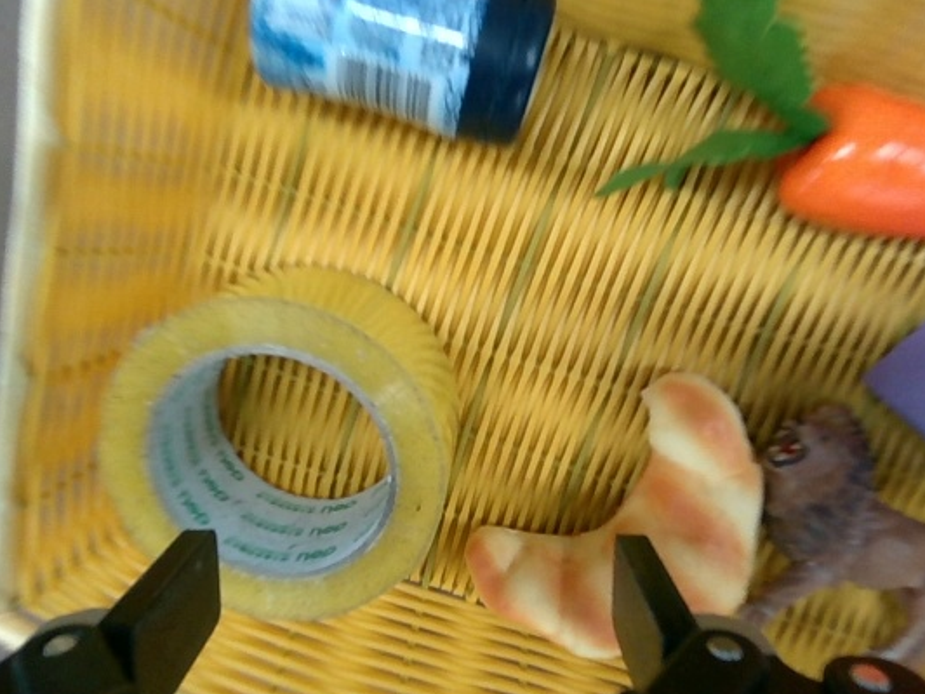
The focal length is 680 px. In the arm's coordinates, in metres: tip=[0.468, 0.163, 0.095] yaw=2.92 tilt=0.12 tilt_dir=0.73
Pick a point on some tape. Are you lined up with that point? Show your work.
Tape: at (275, 440)
Spot straight below the gripper: (440, 469)
Error right in the image ≈ -0.072 m
Error up in the image ≈ -0.016 m (as if seen from straight overhead; perspective puts the point's pixel above the landing spot)
Image right, in the arm's axes = (cos(yaw), sin(yaw)) = (cos(2.92), sin(2.92)) = (-0.976, 0.220)
Image up, in the arm's axes = (-sin(yaw), cos(yaw)) = (-0.220, -0.976)
Move = error right × image right + error up × image up = -0.072 × (-0.976, 0.220) + (-0.016) × (-0.220, -0.976) = (0.074, 0.000) m
New position = tip + move = (0.468, 0.163) + (0.074, 0.000) = (0.542, 0.163) m
Distance to move = √(0.074² + 0.000²) = 0.074 m
Lined up (within 0.02 m)? 0.074 ≥ 0.02, so no
